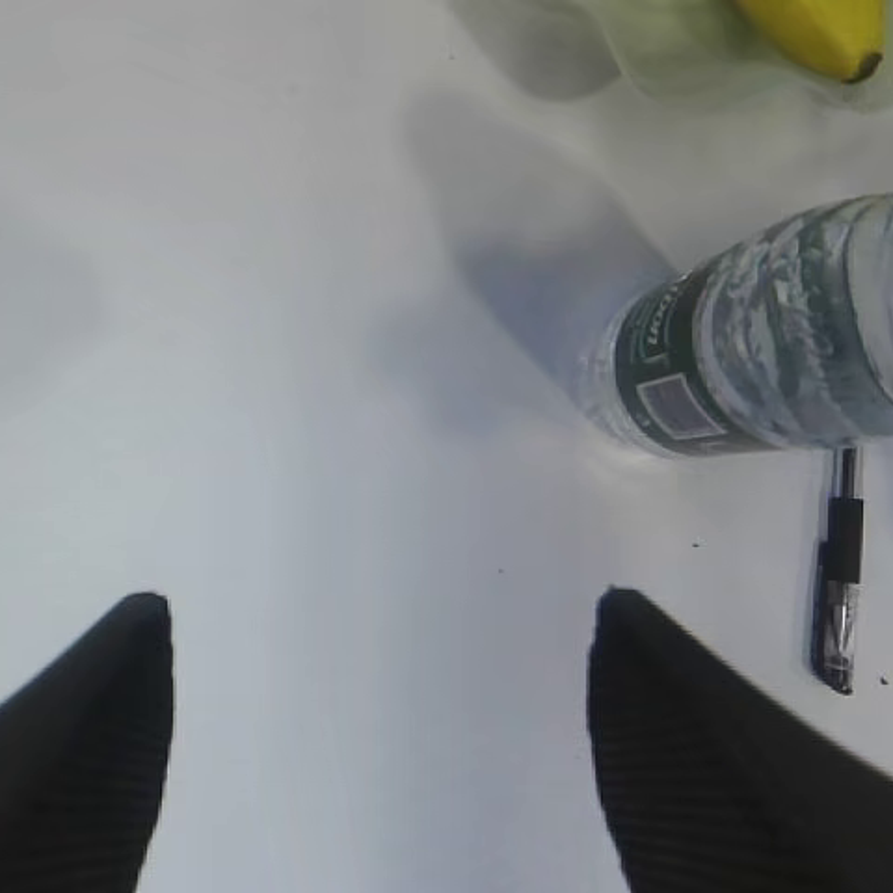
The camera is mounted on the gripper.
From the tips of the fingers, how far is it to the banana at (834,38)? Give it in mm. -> Around 274 mm.
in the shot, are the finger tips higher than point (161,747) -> Yes.
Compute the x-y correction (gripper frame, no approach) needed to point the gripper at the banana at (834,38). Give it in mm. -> 146 mm right, then 80 mm up.
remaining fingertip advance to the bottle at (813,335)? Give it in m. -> Around 0.101 m.
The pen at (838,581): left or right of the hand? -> Right.
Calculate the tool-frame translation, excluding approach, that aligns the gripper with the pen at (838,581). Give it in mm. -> 165 mm right, then 99 mm down.
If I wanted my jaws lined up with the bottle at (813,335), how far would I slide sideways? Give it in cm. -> 9.9 cm right.
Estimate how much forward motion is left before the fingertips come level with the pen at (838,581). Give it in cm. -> Around 18.4 cm.
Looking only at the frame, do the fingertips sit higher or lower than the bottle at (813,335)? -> Lower.
